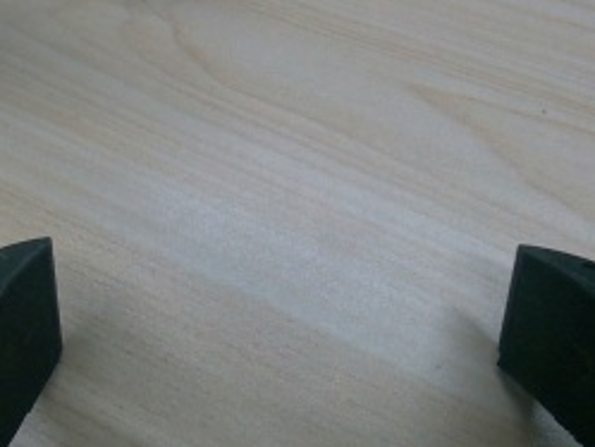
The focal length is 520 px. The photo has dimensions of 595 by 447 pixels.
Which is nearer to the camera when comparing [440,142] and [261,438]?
[261,438]

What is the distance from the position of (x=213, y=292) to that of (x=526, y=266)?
45 mm

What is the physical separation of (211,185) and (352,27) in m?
0.053

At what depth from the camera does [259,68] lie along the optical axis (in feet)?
0.365

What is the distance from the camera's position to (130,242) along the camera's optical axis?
87 millimetres

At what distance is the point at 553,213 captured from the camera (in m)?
0.100

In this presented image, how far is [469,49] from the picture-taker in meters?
0.120

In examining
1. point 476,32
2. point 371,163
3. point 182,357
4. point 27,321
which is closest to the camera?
point 27,321

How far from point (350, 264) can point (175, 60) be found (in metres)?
0.058

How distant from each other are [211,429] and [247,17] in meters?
0.089

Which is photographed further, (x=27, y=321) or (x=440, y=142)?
(x=440, y=142)

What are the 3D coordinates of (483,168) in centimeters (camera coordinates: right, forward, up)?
(3.5, 10.3, 1.0)

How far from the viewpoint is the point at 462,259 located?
93 mm

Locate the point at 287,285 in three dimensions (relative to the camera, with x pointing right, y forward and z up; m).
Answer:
(-0.002, 0.086, -0.010)

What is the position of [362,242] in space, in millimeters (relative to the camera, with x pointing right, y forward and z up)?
(11, 92, -3)

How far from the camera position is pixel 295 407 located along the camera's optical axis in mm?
77

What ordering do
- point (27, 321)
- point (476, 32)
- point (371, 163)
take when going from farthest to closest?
point (476, 32) → point (371, 163) → point (27, 321)

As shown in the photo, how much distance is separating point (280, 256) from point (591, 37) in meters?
0.091

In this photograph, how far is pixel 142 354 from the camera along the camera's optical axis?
7.7 centimetres

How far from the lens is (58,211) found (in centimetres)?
8.8

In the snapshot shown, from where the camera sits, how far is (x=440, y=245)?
0.307 ft

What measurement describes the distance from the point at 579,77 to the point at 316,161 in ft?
0.204

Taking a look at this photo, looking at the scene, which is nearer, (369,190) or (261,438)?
(261,438)
